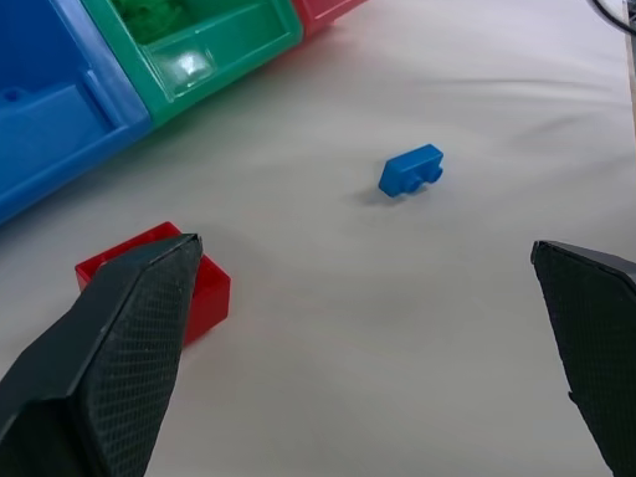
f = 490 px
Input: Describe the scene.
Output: Two black gripper fingers reach over a pale surface with a small blue block and a red box-like object on it. Blue, green and red bins stand in a row at the top left. Part of a dark cable shows in the top right corner.
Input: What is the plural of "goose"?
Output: Geese
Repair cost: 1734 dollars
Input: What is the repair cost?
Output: The repair cost is 1734 dollars.
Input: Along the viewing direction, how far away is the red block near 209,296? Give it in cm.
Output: 14.1
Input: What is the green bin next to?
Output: The green bin is between a blue bin and a red bin.
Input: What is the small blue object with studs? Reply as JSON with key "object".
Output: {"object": "toy building block"}
